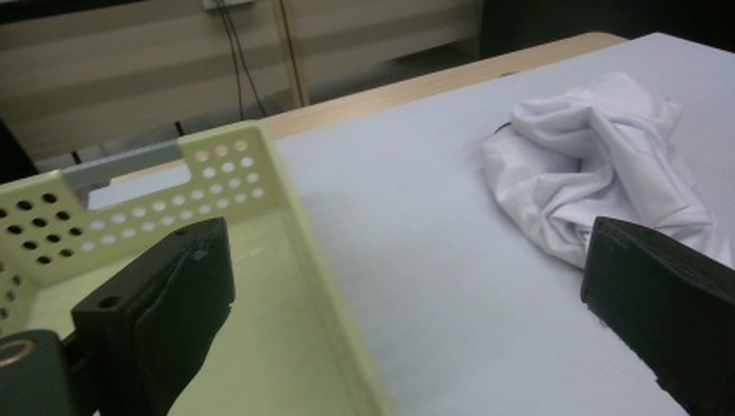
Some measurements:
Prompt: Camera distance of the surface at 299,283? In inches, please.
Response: 10.6 inches

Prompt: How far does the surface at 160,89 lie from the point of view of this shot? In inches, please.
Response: 50.2 inches

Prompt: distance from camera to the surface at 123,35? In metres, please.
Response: 1.147 metres

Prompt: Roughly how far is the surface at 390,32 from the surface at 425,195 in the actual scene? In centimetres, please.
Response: 145.4 centimetres

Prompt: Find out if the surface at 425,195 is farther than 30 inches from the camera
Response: nope

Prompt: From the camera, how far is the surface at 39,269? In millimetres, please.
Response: 278 millimetres

